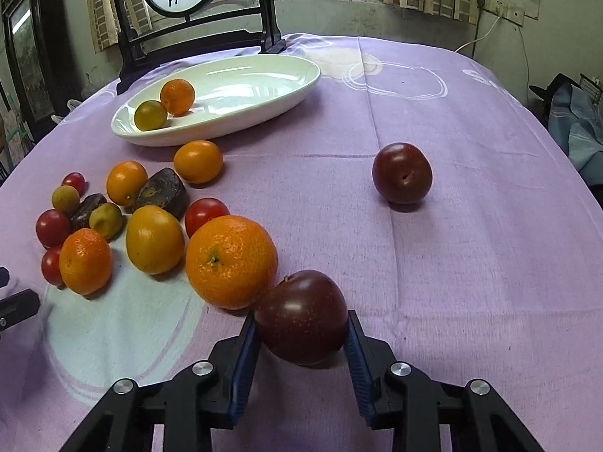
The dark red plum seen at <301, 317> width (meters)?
0.037 m
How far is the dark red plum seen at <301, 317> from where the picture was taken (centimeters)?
9.7 cm
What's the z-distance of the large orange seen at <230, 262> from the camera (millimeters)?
113 mm
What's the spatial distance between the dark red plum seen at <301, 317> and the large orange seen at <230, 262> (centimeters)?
3.9 cm
